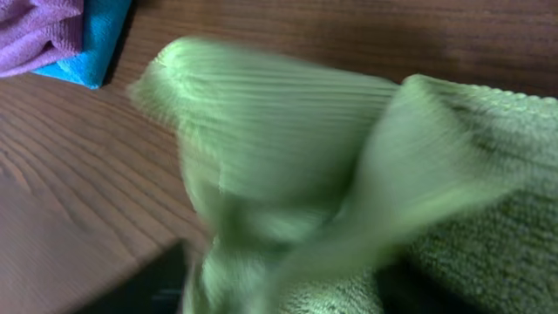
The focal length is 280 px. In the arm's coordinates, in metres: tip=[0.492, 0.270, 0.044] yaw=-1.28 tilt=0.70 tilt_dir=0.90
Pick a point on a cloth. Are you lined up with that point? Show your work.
Cloth: at (39, 22)
Spot straight below the gripper: (296, 249)
Offset right in the picture ≈ -0.163 m
Offset up in the picture ≈ 0.128 m
Picture right, in the arm's axes = (cos(yaw), sin(yaw)) = (cos(-1.28), sin(-1.28)) = (0.287, -0.958)
Picture up, in the arm's axes = (-sin(yaw), cos(yaw)) = (0.958, 0.287)
Move = offset right * picture right + offset up * picture up = -0.163 * (0.287, -0.958) + 0.128 * (0.958, 0.287) = (0.076, 0.193) m
Target = tip + move = (0.492, 0.270) + (0.076, 0.193) = (0.568, 0.463) m
Length of the move = sqrt(0.076^2 + 0.193^2) = 0.207 m
Lined up (within 0.02 m)? 0.207 >= 0.02, so no
